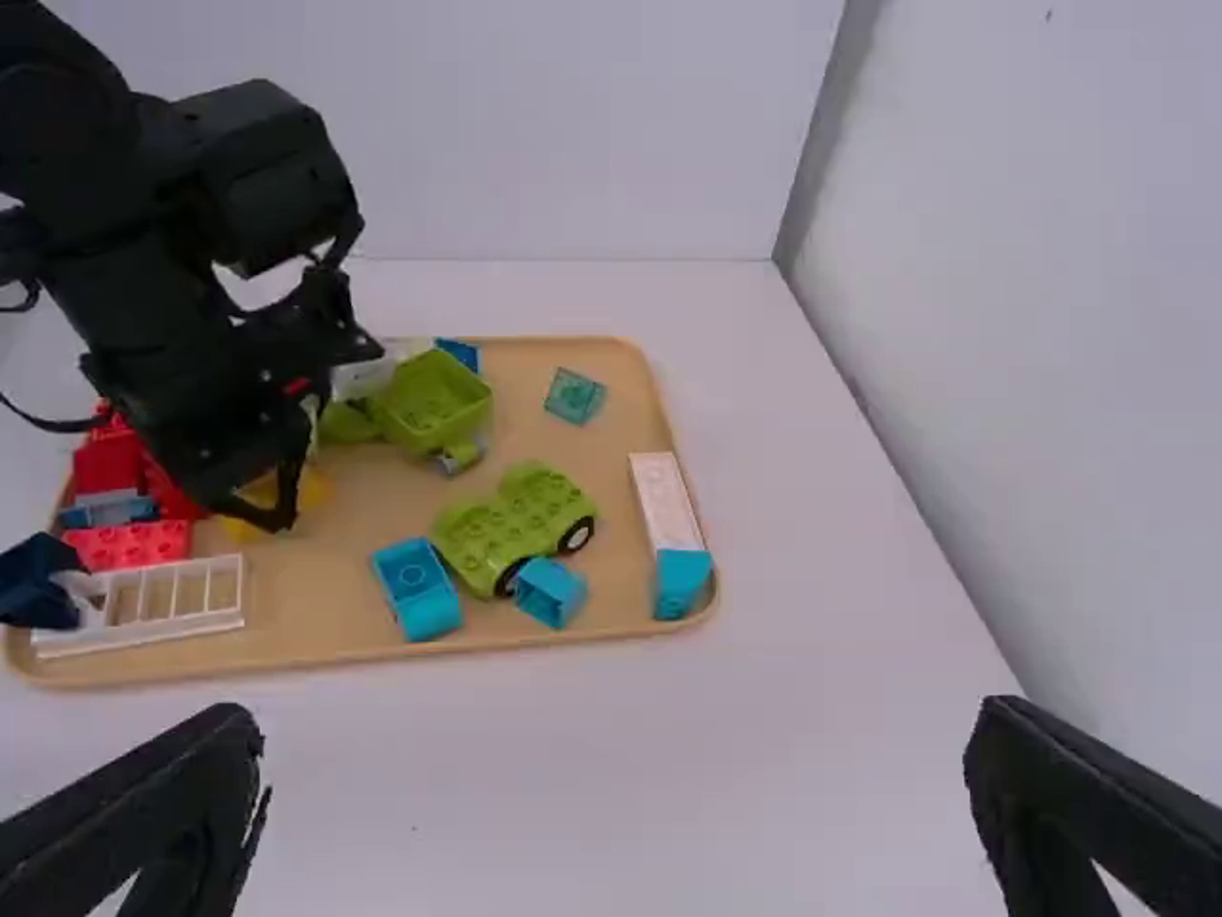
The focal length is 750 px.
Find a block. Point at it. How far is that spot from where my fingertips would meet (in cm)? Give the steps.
Where the fingertips would meet: at (618, 742), depth ≈ 9.5 cm
Block: at (575, 400), depth ≈ 54.0 cm
Ahead = object depth − fingertip depth = 54.0 − 9.5 = 44.5 cm
Right of the fingertips ≈ -2.8 cm
Down from the fingertips ≈ -8.3 cm
Total distance = √(ahead² + right² + down²) = √(44.5² + (-2.8)² + (-8.3)²) = 45.4 cm
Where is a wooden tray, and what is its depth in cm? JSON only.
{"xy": [316, 606], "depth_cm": 41.5}
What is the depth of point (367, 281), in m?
0.637
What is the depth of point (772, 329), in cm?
66.1
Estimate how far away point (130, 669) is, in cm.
37.6
